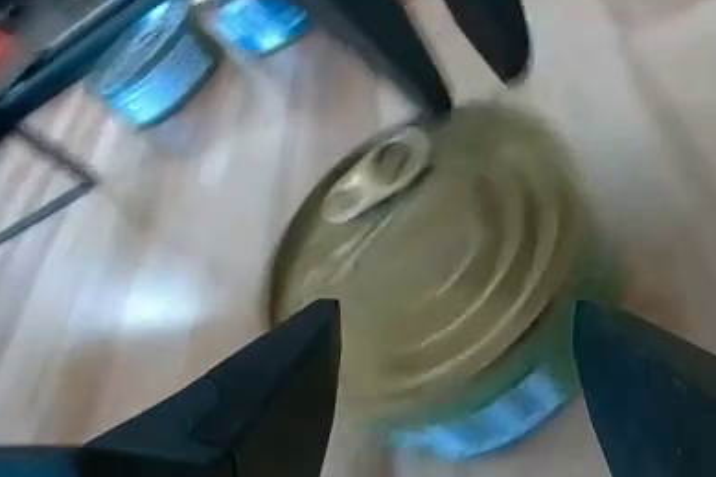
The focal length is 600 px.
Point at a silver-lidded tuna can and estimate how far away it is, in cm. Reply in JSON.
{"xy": [159, 63], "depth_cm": 34.3}
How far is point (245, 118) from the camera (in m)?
0.304
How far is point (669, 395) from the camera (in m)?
0.075
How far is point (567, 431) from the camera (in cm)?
12.8
